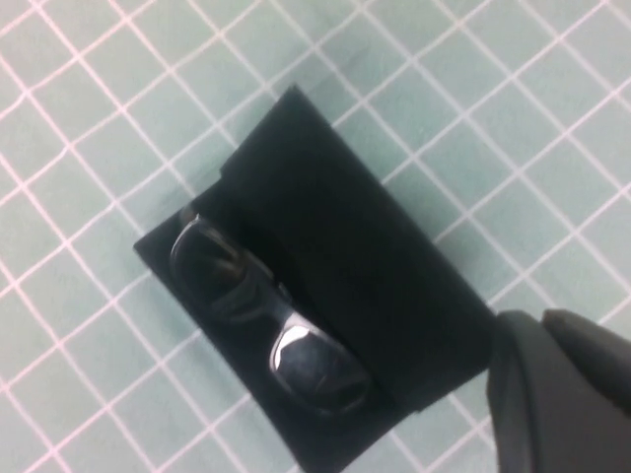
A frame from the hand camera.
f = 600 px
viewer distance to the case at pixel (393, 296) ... 30.0 cm
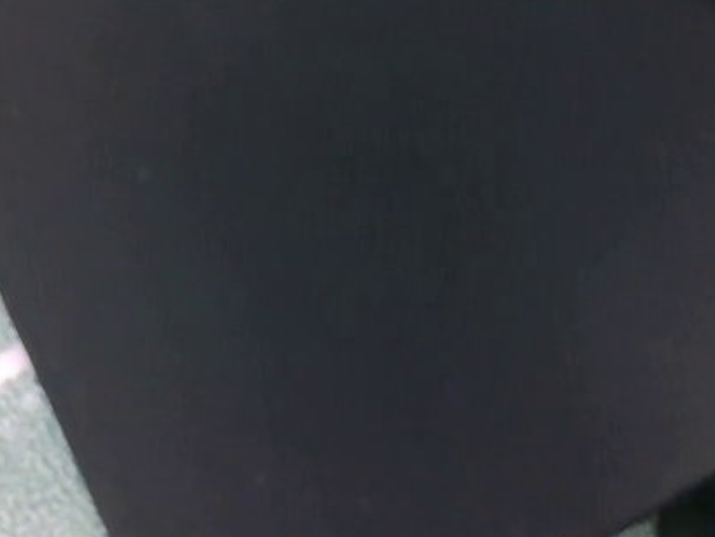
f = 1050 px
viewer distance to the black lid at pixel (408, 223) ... 8.9 cm
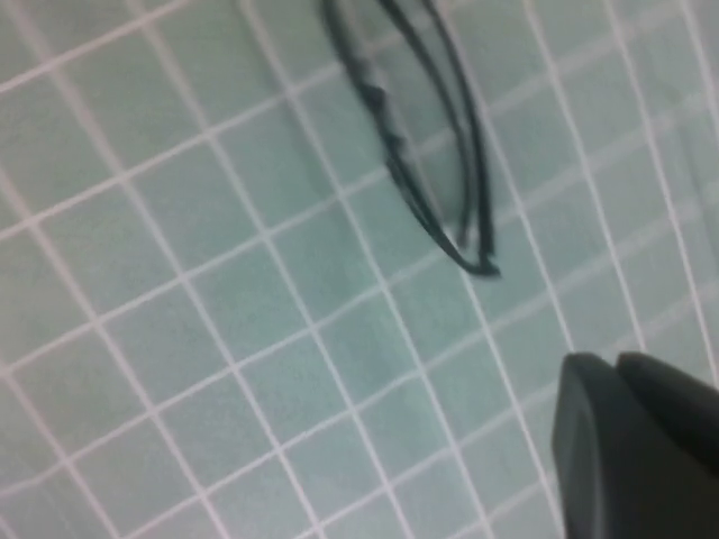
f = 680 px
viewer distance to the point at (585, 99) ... 33.7 cm
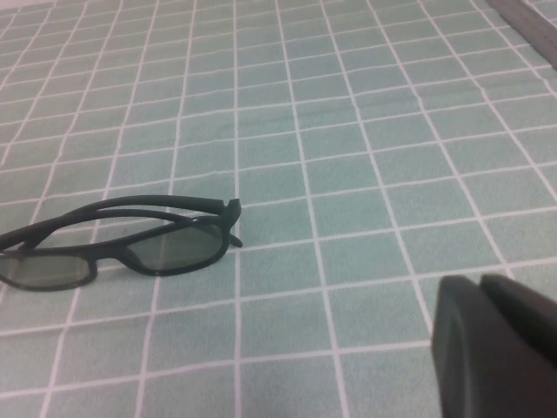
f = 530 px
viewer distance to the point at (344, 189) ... 35.2 cm
